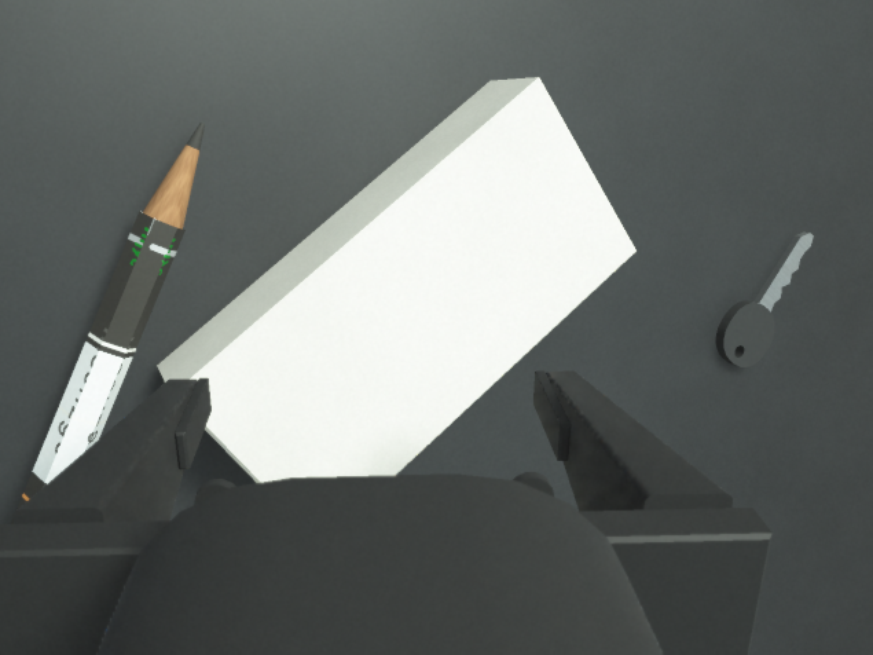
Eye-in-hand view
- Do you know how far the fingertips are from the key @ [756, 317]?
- Measured at the fingertips, my distance to the key @ [756, 317] is 15.9 cm.
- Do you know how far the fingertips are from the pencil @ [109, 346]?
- Measured at the fingertips, my distance to the pencil @ [109, 346] is 6.2 cm.
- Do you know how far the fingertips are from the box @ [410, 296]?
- Measured at the fingertips, my distance to the box @ [410, 296] is 3.9 cm.
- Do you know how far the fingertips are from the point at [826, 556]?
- Measured at the fingertips, my distance to the point at [826, 556] is 23.7 cm.
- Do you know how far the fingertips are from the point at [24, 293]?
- Measured at the fingertips, my distance to the point at [24, 293] is 8.1 cm.
